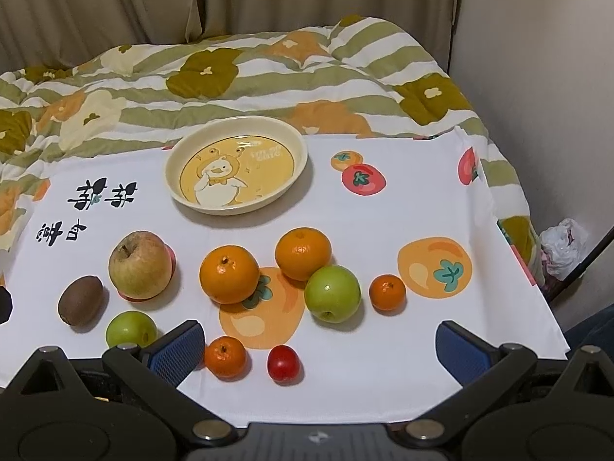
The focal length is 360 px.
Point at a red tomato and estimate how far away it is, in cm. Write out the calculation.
Position in the image: (283, 363)
Edge pixels: (275, 346), (290, 381)
Apparent size = sqrt((290 - 275)^2 + (381 - 346)^2) = 38 px
Physical size ≈ 3.4 cm
Depth = focal length * physical size / apparent size = 360 * 3.4 / 38 = 32.2 cm
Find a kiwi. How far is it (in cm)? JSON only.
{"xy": [80, 300], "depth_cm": 33.6}
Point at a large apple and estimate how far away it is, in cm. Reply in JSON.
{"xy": [140, 264], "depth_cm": 33.5}
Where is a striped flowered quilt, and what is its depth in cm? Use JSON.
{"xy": [238, 65], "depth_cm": 98.7}
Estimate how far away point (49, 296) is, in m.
0.37
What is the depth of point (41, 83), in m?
1.10
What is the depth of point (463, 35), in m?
1.22
